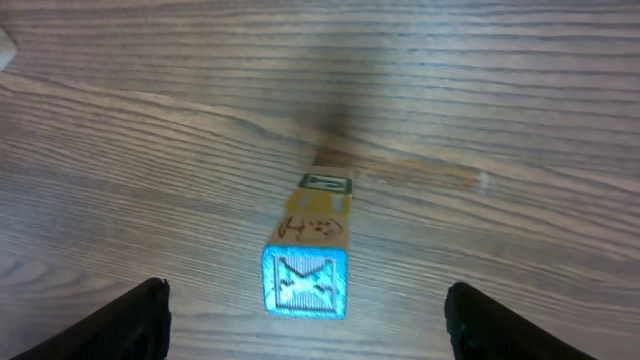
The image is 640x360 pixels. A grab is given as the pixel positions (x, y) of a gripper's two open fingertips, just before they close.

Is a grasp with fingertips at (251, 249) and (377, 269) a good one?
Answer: Yes

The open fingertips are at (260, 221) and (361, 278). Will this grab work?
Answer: Yes

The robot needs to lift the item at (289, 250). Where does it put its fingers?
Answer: [[256, 240], [374, 247]]

